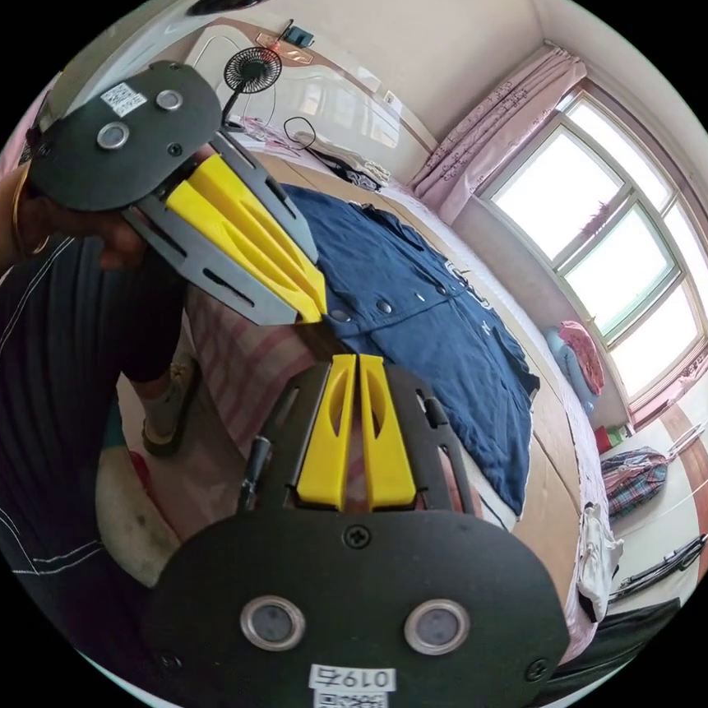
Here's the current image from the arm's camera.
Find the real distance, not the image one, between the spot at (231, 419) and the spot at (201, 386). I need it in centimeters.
~48.4 centimetres

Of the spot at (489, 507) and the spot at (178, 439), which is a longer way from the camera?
The spot at (178, 439)

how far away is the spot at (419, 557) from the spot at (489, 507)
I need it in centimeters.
~23.7 centimetres

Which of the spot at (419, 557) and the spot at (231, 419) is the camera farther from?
The spot at (231, 419)

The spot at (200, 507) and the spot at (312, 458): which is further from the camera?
The spot at (200, 507)

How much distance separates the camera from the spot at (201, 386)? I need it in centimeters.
~72.2 centimetres

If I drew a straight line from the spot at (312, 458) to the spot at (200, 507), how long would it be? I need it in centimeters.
~74.7 centimetres

